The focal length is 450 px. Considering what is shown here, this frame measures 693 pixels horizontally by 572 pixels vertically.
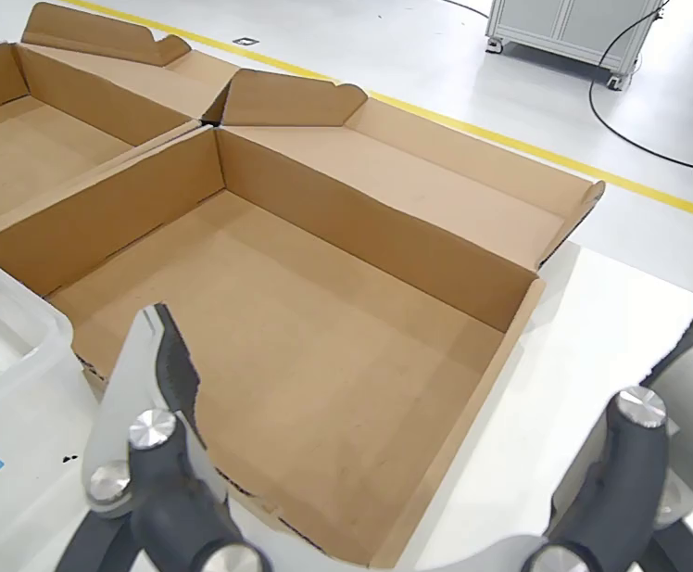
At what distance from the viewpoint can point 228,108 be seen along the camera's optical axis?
1.402 ft

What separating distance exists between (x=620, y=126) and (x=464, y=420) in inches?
95.65

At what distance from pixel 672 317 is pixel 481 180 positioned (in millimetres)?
258

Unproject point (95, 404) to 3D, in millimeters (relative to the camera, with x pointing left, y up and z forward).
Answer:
(147, -70, 282)

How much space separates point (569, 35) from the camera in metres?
2.436

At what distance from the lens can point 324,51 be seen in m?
2.451

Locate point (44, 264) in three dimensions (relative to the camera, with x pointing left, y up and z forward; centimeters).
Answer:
(22.4, 1.6, 35.7)

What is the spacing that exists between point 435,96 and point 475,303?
6.703ft

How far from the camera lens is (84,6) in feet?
9.005

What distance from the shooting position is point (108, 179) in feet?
1.208

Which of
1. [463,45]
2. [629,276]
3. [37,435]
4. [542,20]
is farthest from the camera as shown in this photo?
[463,45]

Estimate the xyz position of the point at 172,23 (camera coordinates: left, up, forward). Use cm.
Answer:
(99.1, 148.1, 259.1)

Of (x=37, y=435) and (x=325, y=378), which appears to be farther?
(x=325, y=378)

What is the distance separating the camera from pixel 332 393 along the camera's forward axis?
0.313 metres

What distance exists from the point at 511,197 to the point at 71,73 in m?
0.502

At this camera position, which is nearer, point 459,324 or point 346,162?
point 459,324

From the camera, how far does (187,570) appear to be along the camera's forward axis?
6.8 cm

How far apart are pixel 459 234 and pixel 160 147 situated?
261 mm

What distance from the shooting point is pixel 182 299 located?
14.58 inches

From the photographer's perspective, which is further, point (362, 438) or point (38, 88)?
point (38, 88)

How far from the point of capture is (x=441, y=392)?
0.311 m

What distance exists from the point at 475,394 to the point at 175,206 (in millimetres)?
322

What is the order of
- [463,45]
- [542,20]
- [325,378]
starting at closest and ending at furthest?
[325,378], [542,20], [463,45]
